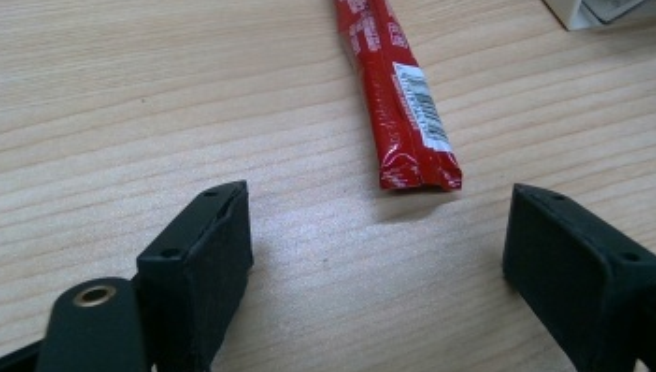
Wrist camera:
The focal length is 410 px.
[request] Give an estimate of the distance between the point at column 68, row 296 and the sachet at column 393, row 85. A rough figure will do. Answer in a sentence.
[reply] The distance is about 4 inches.
[request] Which has more distance from the camera: the sachet at column 393, row 85 or the point at column 68, row 296? Answer in a sentence.
[reply] The sachet at column 393, row 85 is deeper.
[request] Depth reading at the point at column 270, row 228? A rough figure will do. Tell me briefly.
[reply] Estimated at 4 inches.
[request] Which is nearest the camera out of the point at column 552, row 71 and the point at column 458, row 309? Tell me briefly.
[reply] Closer: the point at column 458, row 309
